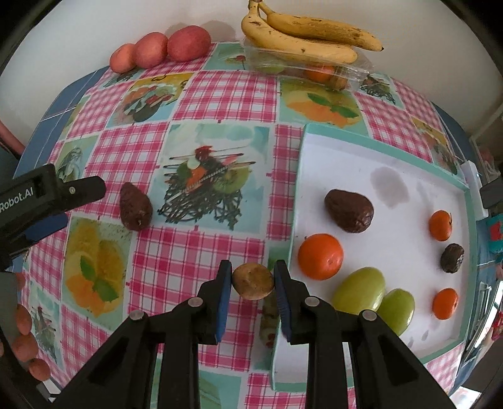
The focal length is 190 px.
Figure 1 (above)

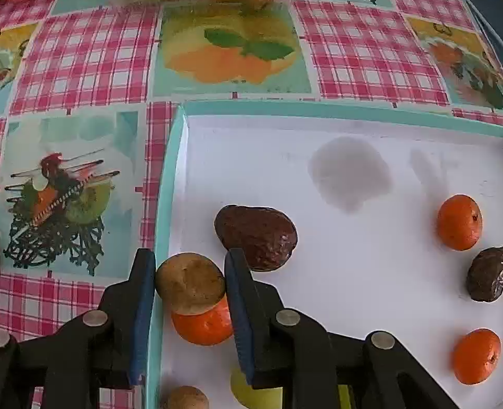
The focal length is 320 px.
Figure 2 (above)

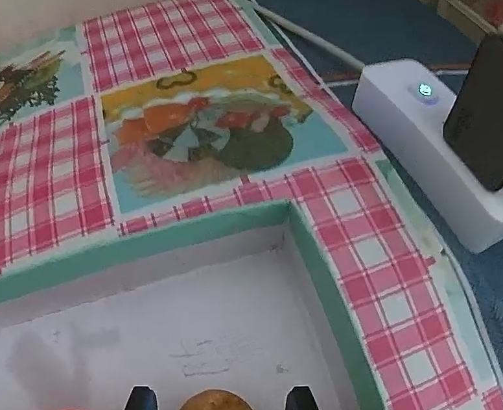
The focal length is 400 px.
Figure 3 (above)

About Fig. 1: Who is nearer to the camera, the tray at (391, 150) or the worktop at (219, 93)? The tray
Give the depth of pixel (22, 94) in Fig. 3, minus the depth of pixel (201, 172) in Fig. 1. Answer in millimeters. 73 mm
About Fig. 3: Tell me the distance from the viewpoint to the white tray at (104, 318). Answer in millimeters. About 145 mm
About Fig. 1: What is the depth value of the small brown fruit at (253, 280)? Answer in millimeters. About 109 mm
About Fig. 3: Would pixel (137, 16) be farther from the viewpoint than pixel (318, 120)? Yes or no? Yes
